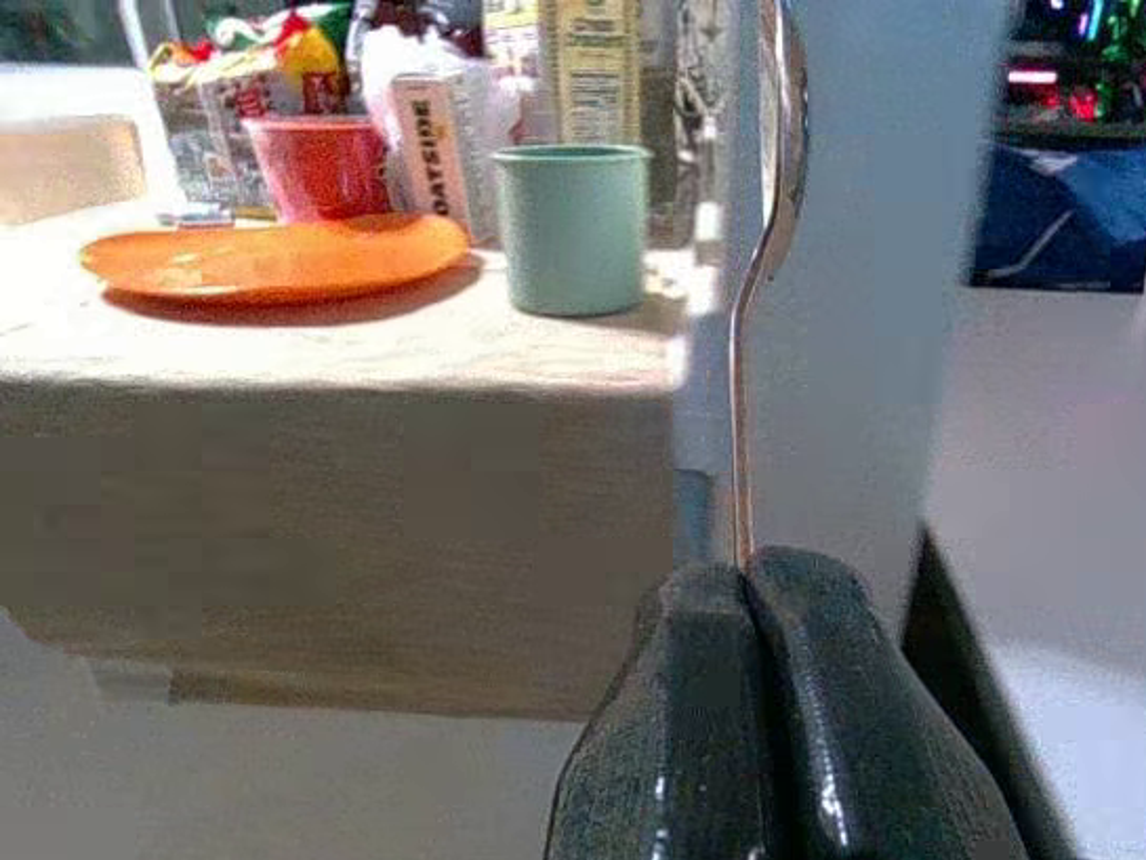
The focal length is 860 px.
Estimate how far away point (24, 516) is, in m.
0.369
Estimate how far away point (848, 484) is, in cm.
34.5
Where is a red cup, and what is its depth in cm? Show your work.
Position in the image: (322, 167)
Endpoints: (264, 170), (383, 164)
Apparent size = sqrt((383 - 264)^2 + (170 - 164)^2) = 119 px
Actual size ≈ 8.8 cm
Depth = focal length * actual size / apparent size = 860 * 8.8 / 119 = 63.6 cm
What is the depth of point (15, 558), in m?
0.381
